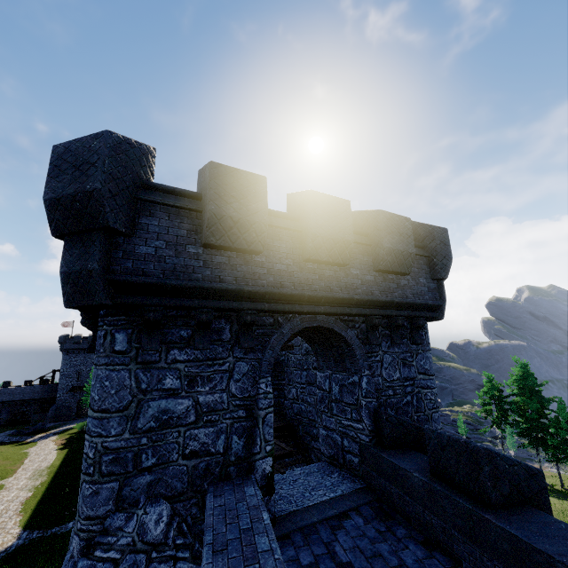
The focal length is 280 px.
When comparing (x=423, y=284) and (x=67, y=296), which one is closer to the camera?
(x=67, y=296)

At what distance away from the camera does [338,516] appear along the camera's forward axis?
245 inches

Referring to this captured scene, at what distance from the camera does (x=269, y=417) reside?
249 inches

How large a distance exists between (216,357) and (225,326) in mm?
706

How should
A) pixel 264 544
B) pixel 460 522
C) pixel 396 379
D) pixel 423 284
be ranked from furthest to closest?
1. pixel 423 284
2. pixel 396 379
3. pixel 460 522
4. pixel 264 544

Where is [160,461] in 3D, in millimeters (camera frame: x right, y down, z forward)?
(-2328, 3346, 5340)

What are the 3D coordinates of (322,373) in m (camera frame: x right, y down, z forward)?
(1.29, 2.99, 9.52)

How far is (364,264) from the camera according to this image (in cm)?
836

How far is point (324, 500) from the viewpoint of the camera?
6742 mm

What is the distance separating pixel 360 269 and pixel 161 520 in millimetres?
7119

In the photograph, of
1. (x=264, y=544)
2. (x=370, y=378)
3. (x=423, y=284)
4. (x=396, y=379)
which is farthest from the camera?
(x=423, y=284)

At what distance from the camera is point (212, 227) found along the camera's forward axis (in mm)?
5879

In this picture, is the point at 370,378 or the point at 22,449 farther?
the point at 22,449

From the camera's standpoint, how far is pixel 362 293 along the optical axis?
8.08 m

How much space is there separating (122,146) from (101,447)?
5507mm

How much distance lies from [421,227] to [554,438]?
34.0 meters

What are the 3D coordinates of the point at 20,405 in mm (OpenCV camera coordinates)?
(-54117, 24914, 58406)

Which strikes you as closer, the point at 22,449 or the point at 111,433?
the point at 111,433

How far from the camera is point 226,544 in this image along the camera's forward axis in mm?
3877

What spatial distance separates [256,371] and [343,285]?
3.27 meters

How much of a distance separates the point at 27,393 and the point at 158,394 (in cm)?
7642

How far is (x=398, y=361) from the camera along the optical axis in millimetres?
8891

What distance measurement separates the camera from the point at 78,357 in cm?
6169
